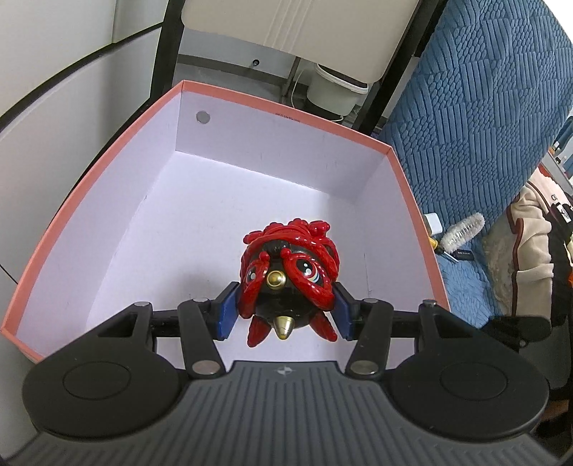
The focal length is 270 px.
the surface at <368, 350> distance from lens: 0.067 metres
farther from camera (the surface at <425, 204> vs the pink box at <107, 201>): the surface at <425, 204>
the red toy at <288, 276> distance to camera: 0.122 metres
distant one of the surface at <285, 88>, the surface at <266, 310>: the surface at <285, 88>
